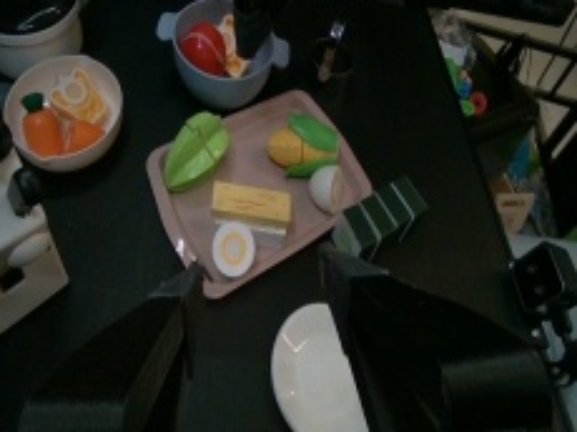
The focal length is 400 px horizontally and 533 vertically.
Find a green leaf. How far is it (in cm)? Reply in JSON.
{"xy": [196, 149], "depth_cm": 40.7}
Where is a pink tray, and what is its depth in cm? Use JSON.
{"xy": [272, 254], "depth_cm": 38.7}
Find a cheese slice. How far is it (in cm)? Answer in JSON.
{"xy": [249, 204], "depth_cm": 37.9}
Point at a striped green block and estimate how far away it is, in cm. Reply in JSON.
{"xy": [387, 214], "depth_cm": 39.5}
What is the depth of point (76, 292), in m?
0.35
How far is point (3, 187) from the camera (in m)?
0.27
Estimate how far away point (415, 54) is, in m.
0.59
